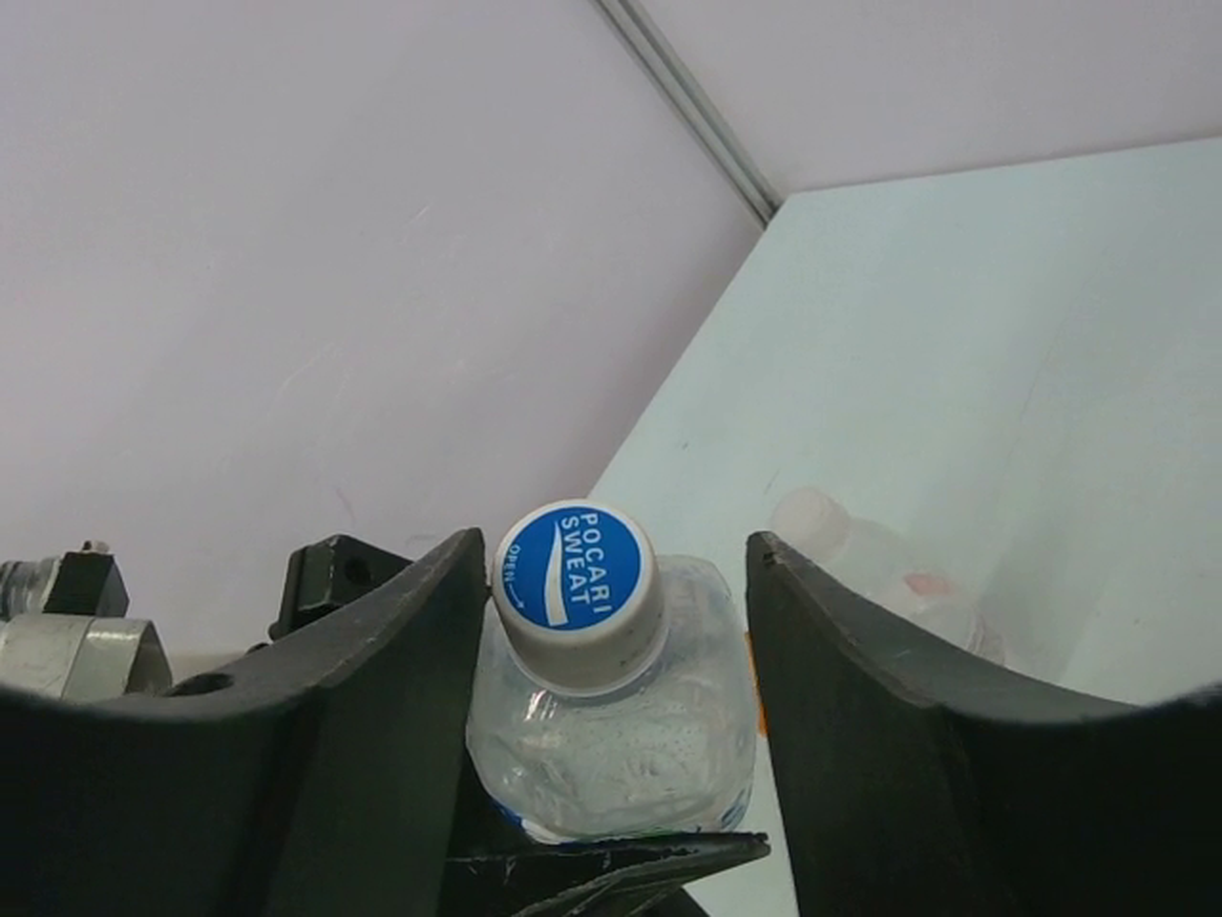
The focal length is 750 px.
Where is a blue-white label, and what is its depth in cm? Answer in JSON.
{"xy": [569, 568], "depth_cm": 14.6}
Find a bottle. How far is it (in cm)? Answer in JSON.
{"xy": [613, 702], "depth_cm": 16.9}
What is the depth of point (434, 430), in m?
0.819
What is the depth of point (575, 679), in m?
0.157
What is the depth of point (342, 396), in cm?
76.0
